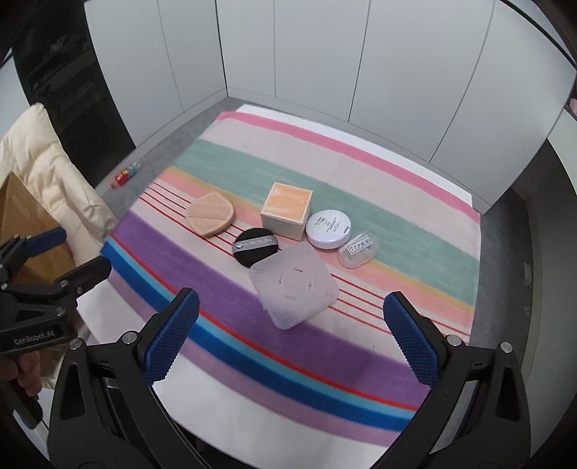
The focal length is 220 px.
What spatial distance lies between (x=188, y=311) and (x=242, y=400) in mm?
175

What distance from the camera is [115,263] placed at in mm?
259

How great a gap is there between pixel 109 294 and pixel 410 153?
123.4cm

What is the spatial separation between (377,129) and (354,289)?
0.99m

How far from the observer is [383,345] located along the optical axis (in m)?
0.22

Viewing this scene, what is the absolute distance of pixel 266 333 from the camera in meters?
0.23

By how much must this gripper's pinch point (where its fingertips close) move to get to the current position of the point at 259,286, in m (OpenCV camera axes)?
(-0.032, 0.026, 0.101)

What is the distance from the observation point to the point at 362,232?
0.964 ft

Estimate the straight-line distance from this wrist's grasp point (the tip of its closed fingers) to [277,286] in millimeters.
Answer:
106

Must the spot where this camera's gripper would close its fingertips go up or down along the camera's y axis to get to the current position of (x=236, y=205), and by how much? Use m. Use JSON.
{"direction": "up", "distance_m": 0.069}

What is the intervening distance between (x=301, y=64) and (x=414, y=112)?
1.968ft

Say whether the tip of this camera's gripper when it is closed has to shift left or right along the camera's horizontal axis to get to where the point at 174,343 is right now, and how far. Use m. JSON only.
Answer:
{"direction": "left", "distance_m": 0.050}

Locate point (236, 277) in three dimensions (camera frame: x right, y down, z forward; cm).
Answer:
(-6.4, 6.1, 26.0)

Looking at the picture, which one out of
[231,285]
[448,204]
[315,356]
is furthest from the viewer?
[448,204]

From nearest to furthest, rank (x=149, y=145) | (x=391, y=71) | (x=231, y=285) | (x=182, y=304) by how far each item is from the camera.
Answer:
1. (x=182, y=304)
2. (x=231, y=285)
3. (x=391, y=71)
4. (x=149, y=145)

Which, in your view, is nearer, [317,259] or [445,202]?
[317,259]

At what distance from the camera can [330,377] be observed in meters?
0.20

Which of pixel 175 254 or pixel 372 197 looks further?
pixel 372 197

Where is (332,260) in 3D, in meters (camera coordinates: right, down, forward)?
(0.054, 0.041, 0.274)

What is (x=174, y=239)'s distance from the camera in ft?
0.93

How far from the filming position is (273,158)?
363 mm

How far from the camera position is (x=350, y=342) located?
0.22 meters

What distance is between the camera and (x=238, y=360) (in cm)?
21.0

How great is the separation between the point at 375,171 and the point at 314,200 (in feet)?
0.43

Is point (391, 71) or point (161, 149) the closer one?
point (391, 71)

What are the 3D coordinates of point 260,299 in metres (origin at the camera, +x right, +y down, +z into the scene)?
(-0.031, 0.079, 0.234)

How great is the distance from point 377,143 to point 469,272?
954mm
